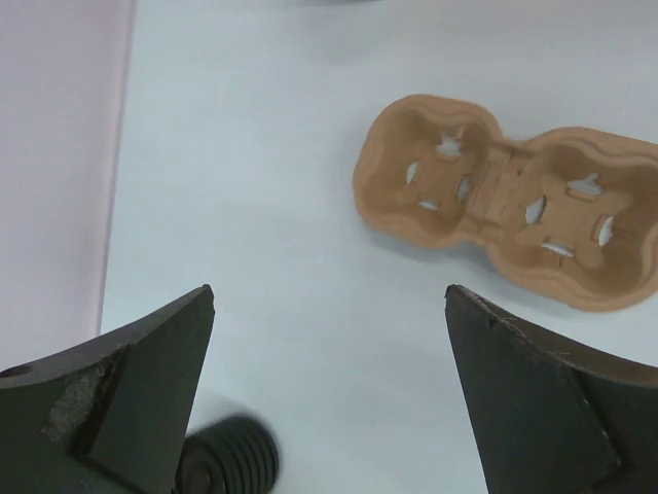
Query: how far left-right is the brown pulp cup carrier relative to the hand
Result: 165 mm right
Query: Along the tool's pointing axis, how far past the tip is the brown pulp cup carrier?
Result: approx. 125 mm
